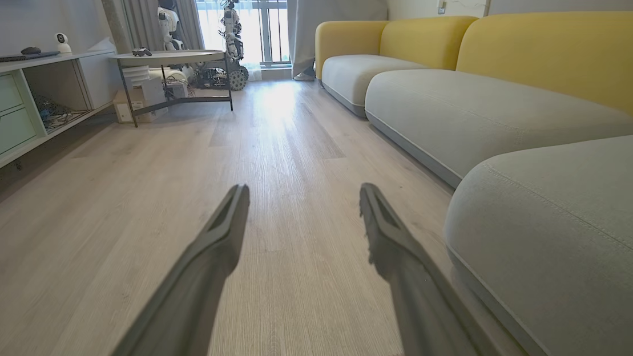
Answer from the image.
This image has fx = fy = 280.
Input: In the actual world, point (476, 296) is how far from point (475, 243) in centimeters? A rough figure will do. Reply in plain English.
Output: The distance separating point (476, 296) and point (475, 243) is roughly 19 cm.
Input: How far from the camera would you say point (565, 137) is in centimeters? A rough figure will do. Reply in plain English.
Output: The z-distance from the camera to point (565, 137) is 79 cm.
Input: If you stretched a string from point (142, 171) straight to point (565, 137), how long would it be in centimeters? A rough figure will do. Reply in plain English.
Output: In the real scene, point (142, 171) and point (565, 137) are separated by 163 cm, point to point.
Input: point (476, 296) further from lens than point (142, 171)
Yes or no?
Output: No.
